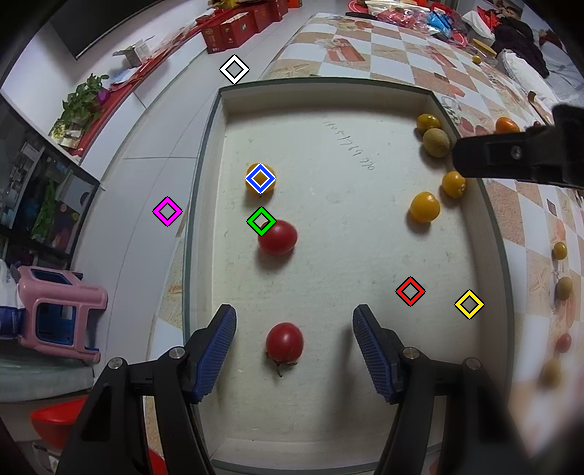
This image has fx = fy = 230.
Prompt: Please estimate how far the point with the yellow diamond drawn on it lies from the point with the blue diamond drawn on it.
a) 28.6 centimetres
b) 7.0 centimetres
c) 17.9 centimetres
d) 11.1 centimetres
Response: c)

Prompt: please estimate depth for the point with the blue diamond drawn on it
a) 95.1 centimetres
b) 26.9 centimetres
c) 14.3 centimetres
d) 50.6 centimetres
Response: c)

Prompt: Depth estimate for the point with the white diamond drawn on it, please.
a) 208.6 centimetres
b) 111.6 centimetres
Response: b)

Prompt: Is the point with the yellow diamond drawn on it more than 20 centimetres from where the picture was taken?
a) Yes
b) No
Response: b)

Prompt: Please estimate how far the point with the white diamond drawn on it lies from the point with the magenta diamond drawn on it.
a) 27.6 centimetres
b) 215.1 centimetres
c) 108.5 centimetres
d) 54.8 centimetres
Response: c)

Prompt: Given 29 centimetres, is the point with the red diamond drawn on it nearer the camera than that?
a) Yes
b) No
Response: a)

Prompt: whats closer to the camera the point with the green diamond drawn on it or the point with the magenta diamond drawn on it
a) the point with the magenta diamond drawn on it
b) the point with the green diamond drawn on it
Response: b)

